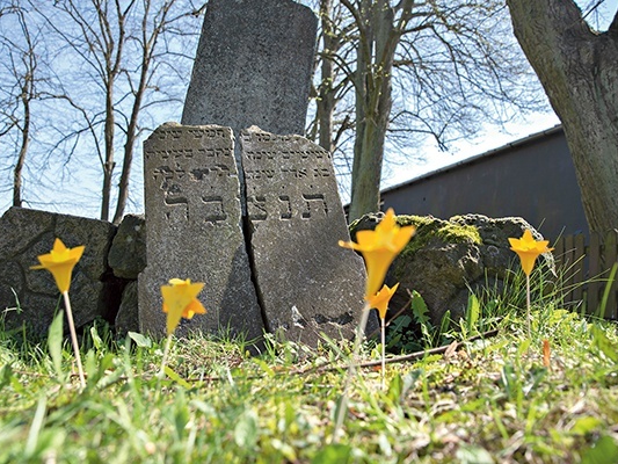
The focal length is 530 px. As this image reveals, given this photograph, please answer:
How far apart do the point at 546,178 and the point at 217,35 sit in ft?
26.9

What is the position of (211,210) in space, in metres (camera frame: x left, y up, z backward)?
(0.64, 0.14, -3.46)

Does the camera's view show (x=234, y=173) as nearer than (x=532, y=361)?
No

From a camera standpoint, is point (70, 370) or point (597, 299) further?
point (597, 299)

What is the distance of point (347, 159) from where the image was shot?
16.8 meters

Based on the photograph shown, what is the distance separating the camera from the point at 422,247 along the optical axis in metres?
3.61

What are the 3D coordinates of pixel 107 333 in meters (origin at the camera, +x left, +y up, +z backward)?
(1.38, -0.69, -3.62)

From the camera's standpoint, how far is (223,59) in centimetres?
507

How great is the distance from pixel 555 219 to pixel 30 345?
1009cm

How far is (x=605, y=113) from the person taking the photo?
17.6 feet

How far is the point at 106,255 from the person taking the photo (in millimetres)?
4028

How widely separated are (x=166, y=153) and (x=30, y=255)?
142cm

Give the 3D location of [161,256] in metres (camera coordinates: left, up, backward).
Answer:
(0.92, -0.16, -3.31)

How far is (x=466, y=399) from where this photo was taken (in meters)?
1.56

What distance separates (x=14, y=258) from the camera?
3.98 metres

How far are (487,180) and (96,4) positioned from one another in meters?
11.2

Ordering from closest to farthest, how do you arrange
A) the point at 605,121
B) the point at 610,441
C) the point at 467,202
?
the point at 610,441 → the point at 605,121 → the point at 467,202

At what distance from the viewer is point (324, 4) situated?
12.2 metres

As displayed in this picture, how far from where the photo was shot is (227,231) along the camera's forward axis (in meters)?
3.43

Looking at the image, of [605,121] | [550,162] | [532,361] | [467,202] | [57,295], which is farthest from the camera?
[467,202]

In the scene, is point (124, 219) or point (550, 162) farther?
point (550, 162)

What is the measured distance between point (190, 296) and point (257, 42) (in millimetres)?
4236

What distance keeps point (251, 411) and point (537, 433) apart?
2.20 ft
